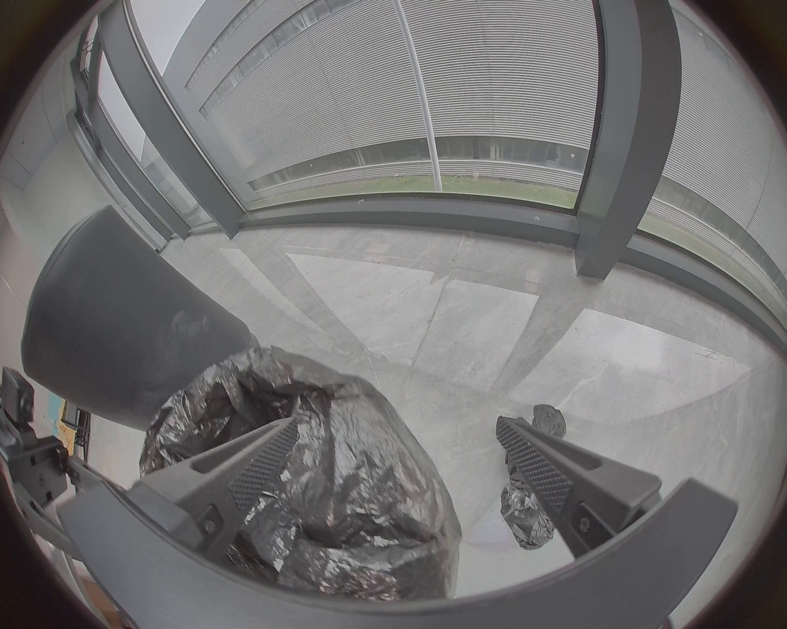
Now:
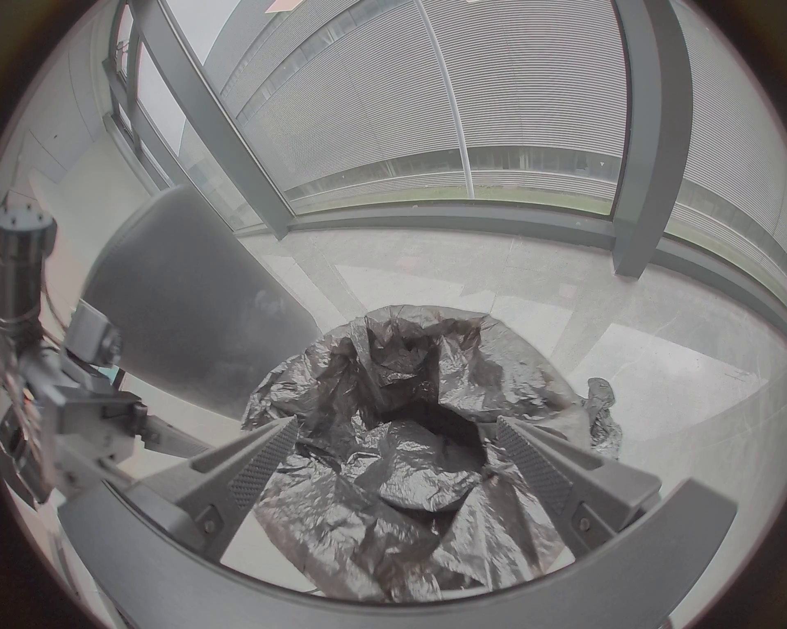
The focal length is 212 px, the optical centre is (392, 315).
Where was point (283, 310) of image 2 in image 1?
[207, 328]
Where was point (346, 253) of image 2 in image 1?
[290, 253]
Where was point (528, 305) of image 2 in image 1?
[474, 312]
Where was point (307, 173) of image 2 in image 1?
[254, 168]
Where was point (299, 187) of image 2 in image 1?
[247, 183]
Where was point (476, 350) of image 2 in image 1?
[329, 426]
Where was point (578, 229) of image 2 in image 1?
[536, 225]
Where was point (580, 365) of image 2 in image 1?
[530, 383]
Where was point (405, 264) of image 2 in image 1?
[346, 266]
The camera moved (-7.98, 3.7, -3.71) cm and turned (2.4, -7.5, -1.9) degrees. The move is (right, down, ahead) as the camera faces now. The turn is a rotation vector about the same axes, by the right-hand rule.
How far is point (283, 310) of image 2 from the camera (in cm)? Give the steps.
In image 1: (207, 328)
Lens distortion: too large to triangulate
Estimated depth ≈ 37.9 cm
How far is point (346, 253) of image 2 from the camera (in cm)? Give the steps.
In image 1: (290, 253)
Lens distortion: too large to triangulate
Estimated depth ≈ 73.9 cm
